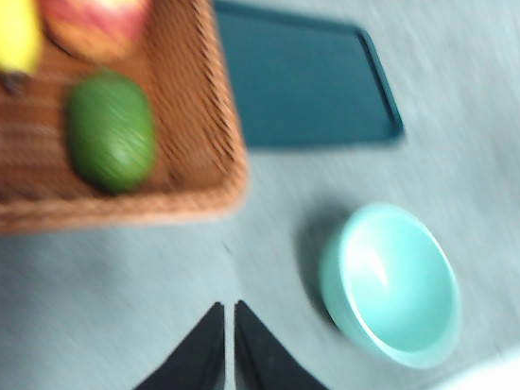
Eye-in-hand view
Operator: how far do the fingers have to go forward to get to the dark green avocado at [111, 129]
Report lengths in millimeters. No need to be exact.
Robot: 151mm
Operator: What tool-frame translation puts the tip on the red-orange apple at [97, 16] in millimeters? No need to be exact.
Robot: 85mm left; 91mm up; 196mm forward
Operator: The gripper needs to line up with the yellow banana at [4, 26]; what side-to-side move does that take in millimeters? No need to be exact.
Robot: 135mm left
Operator: What's the forward offset of the wicker basket at [205, 164] from the fingertips along the tool axis in millimeters? No need to be exact.
Robot: 190mm
Operator: To get my fingers lined up with the wicker basket at [205, 164], which way and how far do I move sideways in millimeters? No need to be exact.
Robot: 18mm left
Operator: Which vertical adjustment, up or down in the camera picture, aims the jaws straight at the dark green avocado at [111, 129]?
Robot: Up
